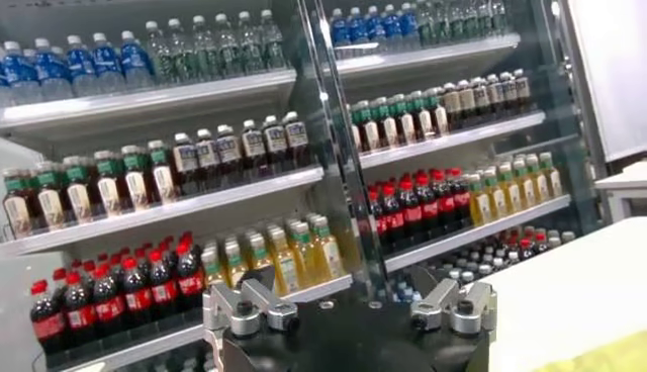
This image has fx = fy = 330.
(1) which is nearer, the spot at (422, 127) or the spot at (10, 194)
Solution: The spot at (10, 194)
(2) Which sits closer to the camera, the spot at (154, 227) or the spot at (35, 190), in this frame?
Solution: The spot at (35, 190)
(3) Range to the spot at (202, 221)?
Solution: 124 centimetres
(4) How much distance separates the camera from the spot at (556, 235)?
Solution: 137 centimetres
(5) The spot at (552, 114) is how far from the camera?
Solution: 134 centimetres
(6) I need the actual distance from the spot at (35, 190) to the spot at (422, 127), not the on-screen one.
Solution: 121 centimetres
